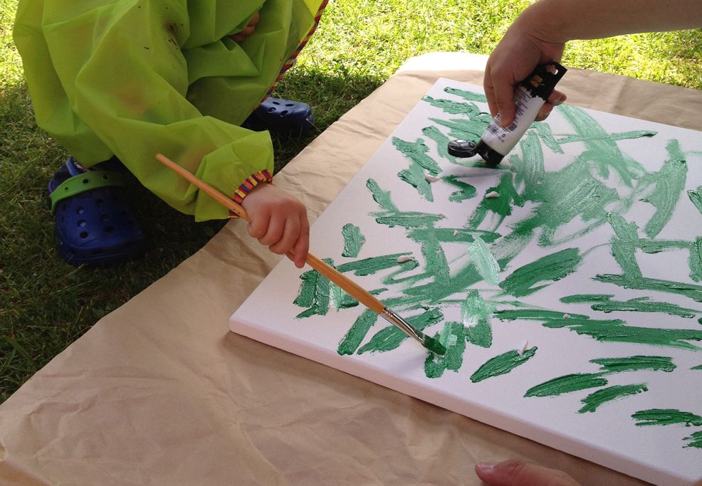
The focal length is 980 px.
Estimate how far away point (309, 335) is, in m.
0.72
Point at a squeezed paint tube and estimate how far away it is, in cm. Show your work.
Location: (521, 122)
Edges: (471, 156), (562, 66)
Size in the image = √((562 − 471)² + (156 − 66)²) = 128 px
Real size ≈ 11.0 cm
Distance = focal length × real size / size in the image = 980 × 11.0 / 128 = 84.2 cm
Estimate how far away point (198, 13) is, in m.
0.82
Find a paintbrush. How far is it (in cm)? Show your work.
Location: (318, 267)
Edges: (158, 154), (444, 352)
Size in the image = √((444 − 158)² + (352 − 154)²) = 348 px
Real size ≈ 24.7 cm
Distance = focal length × real size / size in the image = 980 × 24.7 / 348 = 69.6 cm
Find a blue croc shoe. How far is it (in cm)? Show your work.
Location: (92, 215)
Edges: (63, 166), (119, 261)
Size in the image = √((119 − 63)² + (261 − 166)²) = 110 px
Real size ≈ 9.7 cm
Distance = focal length × real size / size in the image = 980 × 9.7 / 110 = 86.4 cm
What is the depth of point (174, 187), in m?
0.75
